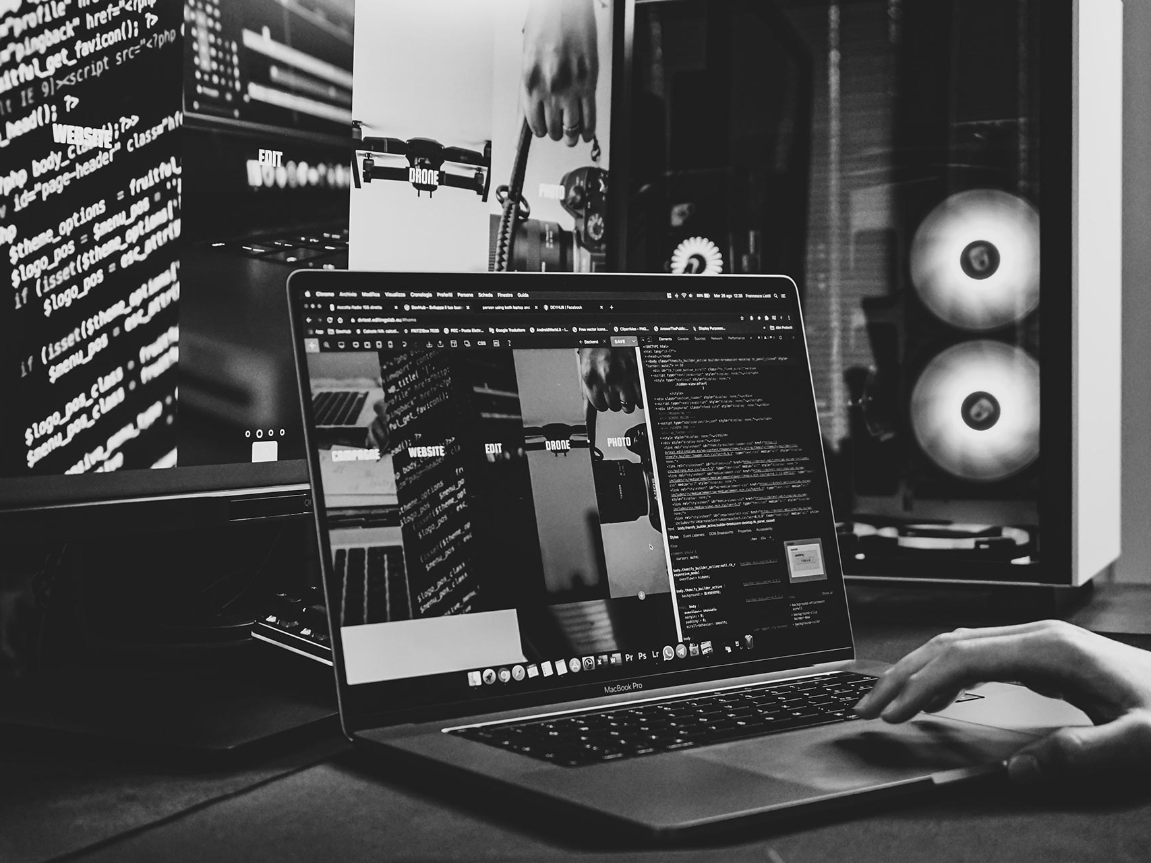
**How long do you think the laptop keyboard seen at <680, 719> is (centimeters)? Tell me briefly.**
That's around 23.4 cm.

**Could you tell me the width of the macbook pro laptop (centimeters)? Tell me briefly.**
I'd say 35.2 cm.

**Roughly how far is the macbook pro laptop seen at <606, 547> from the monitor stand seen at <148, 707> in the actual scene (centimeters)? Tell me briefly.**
It comes to 28.9 cm.

